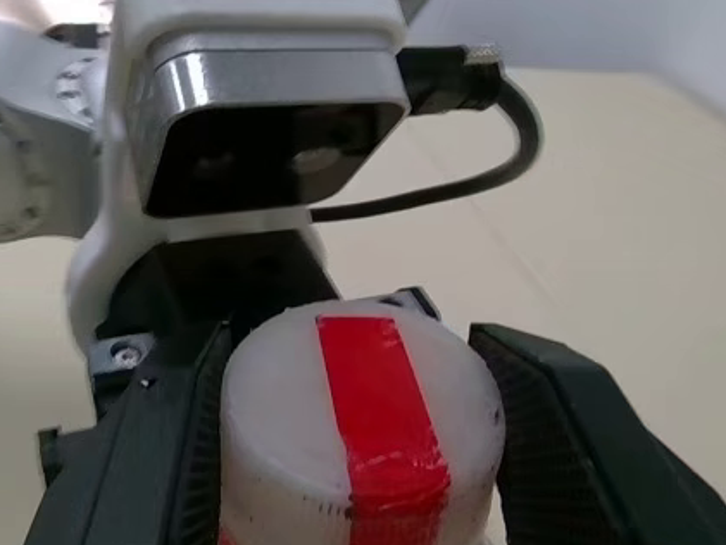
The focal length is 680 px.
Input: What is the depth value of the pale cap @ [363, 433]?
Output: Around 8.5 cm.
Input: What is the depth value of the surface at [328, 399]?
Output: Around 8.7 cm.
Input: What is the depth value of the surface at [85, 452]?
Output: Around 6.5 cm.
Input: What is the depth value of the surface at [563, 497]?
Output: Around 7.3 cm.
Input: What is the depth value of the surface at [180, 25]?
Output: Around 9.4 cm.
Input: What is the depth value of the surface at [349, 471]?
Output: Around 8.1 cm.
